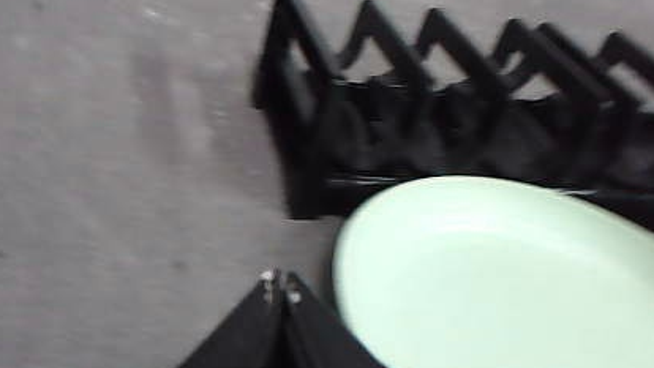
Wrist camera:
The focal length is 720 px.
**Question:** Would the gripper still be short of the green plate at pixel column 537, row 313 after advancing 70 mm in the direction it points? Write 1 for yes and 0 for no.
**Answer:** 1

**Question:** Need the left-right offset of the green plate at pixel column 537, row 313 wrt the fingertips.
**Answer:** I'd say 11.9 cm right.

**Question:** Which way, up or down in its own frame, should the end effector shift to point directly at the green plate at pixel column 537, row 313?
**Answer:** Go down.

